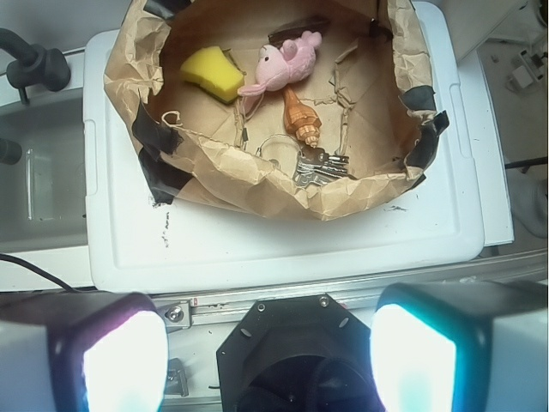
**Question:** Range to the surface at x=188, y=95, in cm?
**Answer:** It's about 30.0cm away.

**Question:** Compute the depth of the surface at x=233, y=119 in camera coordinates. Report lengths in cm.
**Answer:** It's roughly 29.8cm from the lens.

**Question:** how far is the surface at x=233, y=119 from the surface at x=188, y=95 in real life
Report lengths in cm.
**Answer:** About 5.6cm, straight-line.

